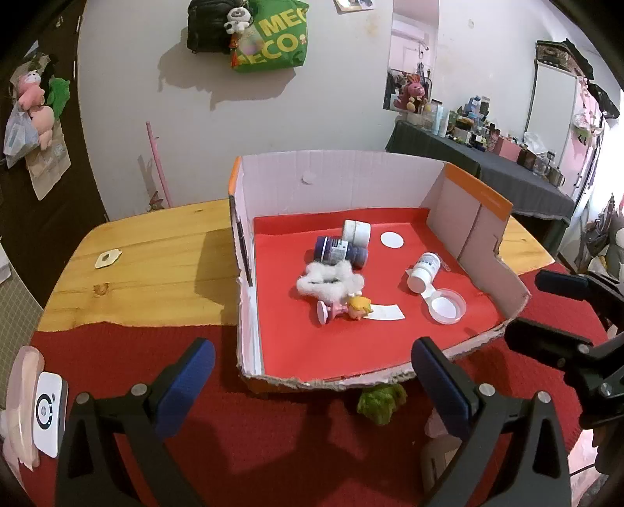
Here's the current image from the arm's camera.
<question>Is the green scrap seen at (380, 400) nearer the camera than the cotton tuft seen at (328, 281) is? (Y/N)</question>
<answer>Y</answer>
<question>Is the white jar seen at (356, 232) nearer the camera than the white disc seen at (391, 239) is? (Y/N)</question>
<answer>Y</answer>
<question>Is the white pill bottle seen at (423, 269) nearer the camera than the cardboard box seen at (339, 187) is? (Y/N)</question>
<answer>Y</answer>
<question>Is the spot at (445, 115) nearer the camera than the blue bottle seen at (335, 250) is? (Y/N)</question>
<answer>N</answer>
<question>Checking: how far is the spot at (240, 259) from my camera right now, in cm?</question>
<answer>Roughly 19.7 centimeters</answer>
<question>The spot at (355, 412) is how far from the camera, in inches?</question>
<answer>Roughly 6.2 inches</answer>
